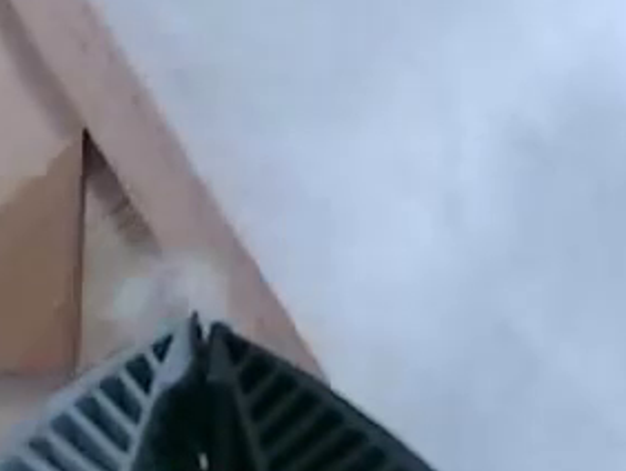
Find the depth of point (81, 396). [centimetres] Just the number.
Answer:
11.2
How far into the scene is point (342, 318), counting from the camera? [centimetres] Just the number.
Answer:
14.4
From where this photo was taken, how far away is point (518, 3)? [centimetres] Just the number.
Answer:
14.3
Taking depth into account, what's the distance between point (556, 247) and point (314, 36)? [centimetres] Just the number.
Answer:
4.6
